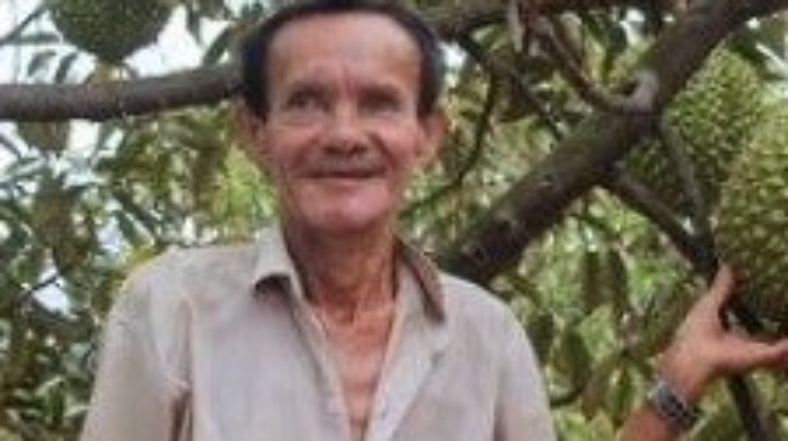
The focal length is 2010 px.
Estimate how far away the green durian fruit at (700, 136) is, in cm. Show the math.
Endpoints: (758, 71), (654, 198)
Real size ≈ 14.0 cm
Size in pixels = √((758 − 654)² + (198 − 71)²) = 164 px
Depth = focal length × real size ÷ size in pixels = 2010 × 14.0 ÷ 164 = 171.6 cm
